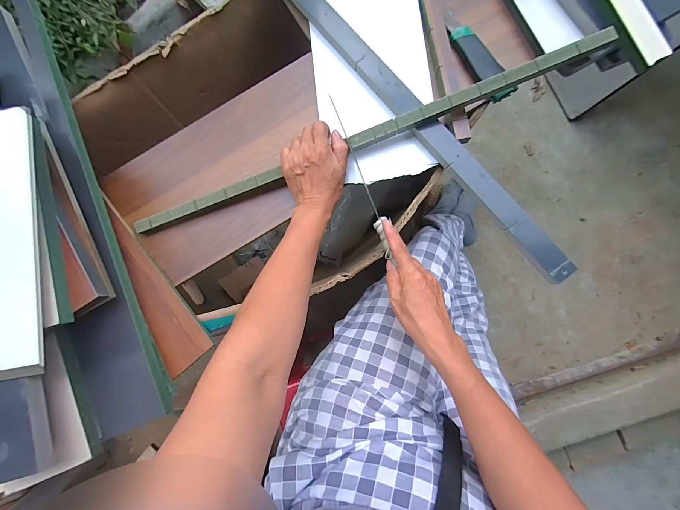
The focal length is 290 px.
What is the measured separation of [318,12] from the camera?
0.435 metres

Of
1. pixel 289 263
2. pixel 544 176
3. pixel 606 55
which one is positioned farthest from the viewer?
pixel 544 176

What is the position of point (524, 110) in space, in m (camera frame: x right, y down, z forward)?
(0.667, -0.522, 1.041)

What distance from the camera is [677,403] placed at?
32.21 inches

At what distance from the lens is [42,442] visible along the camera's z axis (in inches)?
12.62

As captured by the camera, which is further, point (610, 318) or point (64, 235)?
point (610, 318)

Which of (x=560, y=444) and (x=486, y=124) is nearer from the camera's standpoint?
(x=560, y=444)

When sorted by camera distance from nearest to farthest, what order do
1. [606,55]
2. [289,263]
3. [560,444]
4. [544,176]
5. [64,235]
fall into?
[289,263], [64,235], [606,55], [560,444], [544,176]

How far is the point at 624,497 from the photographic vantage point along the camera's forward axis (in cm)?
102.3

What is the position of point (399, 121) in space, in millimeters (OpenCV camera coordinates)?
(79, -177, 383)

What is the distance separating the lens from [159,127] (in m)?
0.547

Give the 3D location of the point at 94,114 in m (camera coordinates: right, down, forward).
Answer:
(-0.392, -0.225, 0.460)

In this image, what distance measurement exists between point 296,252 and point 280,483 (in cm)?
25.5

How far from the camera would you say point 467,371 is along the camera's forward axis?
30.1 cm

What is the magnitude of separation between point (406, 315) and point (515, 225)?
0.191 m

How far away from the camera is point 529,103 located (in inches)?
41.28

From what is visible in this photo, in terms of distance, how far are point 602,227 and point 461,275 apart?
680mm

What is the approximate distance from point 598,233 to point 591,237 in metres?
0.026

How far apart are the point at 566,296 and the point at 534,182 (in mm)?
397

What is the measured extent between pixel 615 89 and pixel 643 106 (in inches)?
8.86

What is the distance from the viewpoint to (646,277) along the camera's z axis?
36.30 inches

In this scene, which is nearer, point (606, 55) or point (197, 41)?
point (606, 55)

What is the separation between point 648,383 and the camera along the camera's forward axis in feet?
2.799
